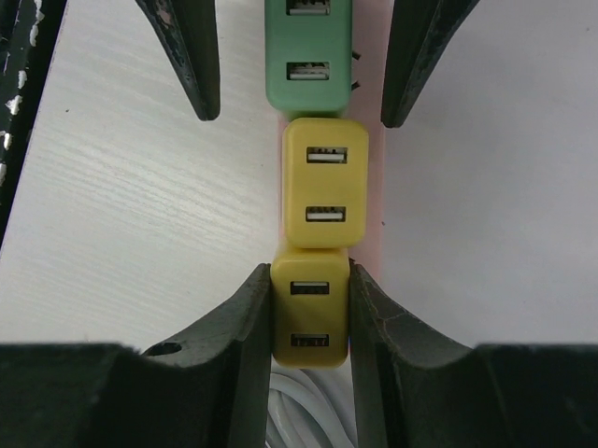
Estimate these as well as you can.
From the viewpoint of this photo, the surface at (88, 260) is 204 millimeters away.
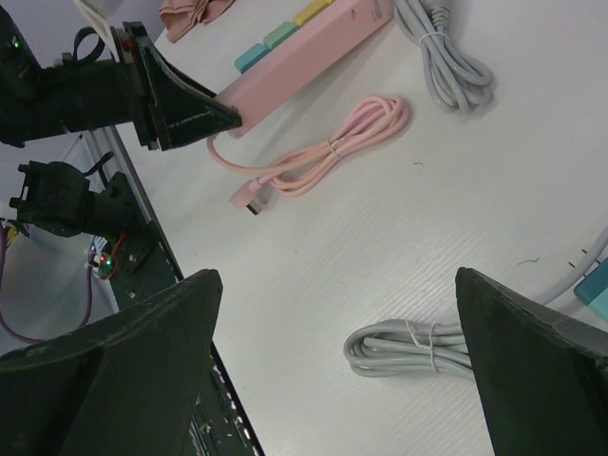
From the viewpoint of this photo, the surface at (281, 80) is 435 millimeters away.
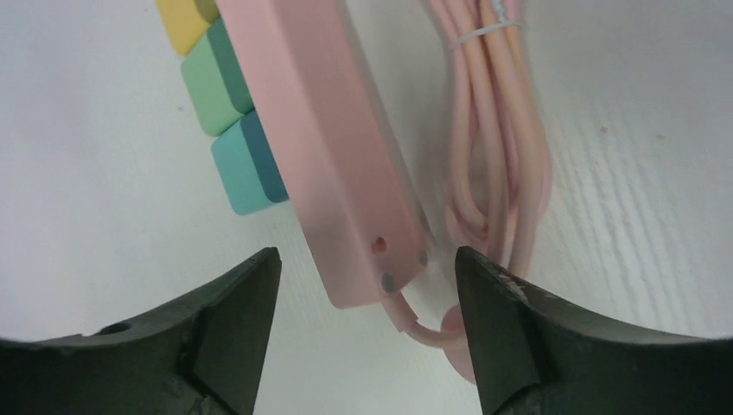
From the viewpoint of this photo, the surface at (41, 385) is 46 millimeters away.
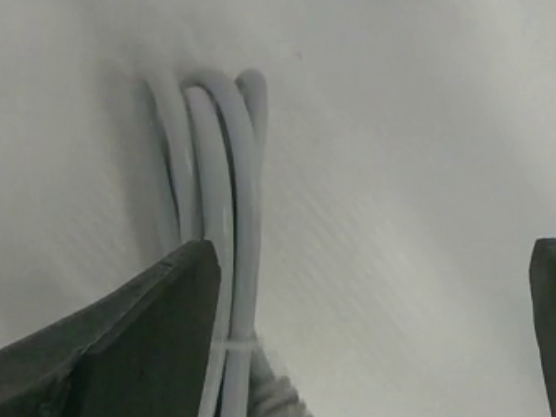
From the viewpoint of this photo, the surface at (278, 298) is 253 millimeters away.
